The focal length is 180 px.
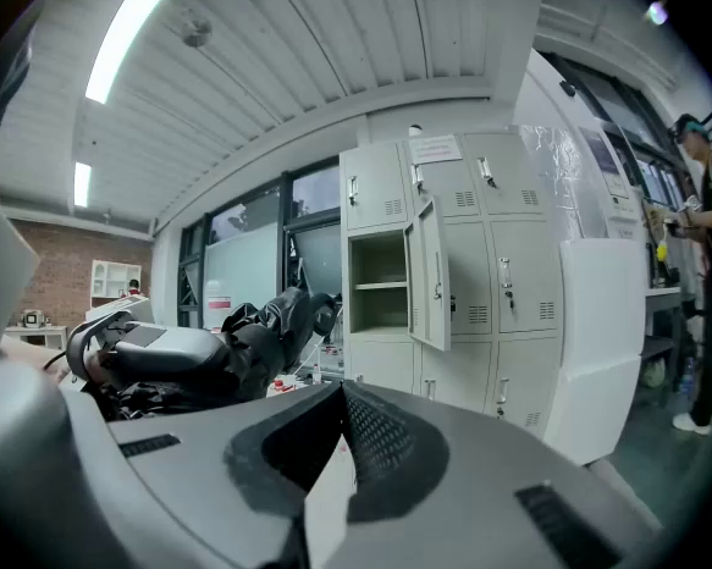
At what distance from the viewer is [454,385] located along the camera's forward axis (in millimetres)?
589

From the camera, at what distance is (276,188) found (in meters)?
1.978

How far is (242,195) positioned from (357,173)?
2.276 meters

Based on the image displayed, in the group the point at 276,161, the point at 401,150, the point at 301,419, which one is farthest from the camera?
the point at 276,161

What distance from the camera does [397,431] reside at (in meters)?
0.060

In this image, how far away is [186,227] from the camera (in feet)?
9.050

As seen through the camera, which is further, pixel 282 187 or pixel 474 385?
pixel 282 187

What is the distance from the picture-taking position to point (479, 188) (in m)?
0.614

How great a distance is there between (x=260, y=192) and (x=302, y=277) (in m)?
1.346

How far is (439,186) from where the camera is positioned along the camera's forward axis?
0.667m

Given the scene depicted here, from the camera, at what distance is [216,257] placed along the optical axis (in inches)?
88.62

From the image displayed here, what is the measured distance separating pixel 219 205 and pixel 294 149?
1.710 metres

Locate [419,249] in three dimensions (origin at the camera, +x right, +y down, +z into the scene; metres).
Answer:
(0.210, -0.115, 0.589)

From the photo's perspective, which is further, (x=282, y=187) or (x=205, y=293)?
(x=282, y=187)

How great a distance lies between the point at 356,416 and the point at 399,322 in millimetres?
1033

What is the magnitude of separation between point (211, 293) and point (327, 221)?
121.0 centimetres

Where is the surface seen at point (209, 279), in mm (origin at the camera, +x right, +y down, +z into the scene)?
(-2145, -87, 2260)

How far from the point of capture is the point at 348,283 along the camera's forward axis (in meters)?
0.763

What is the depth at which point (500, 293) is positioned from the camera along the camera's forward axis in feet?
1.869

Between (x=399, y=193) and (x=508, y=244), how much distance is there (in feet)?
1.536

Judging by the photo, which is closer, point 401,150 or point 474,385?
point 474,385

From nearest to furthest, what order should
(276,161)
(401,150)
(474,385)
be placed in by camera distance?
(474,385), (401,150), (276,161)

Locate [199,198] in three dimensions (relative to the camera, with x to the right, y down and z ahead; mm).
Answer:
(-2333, -1314, 2102)
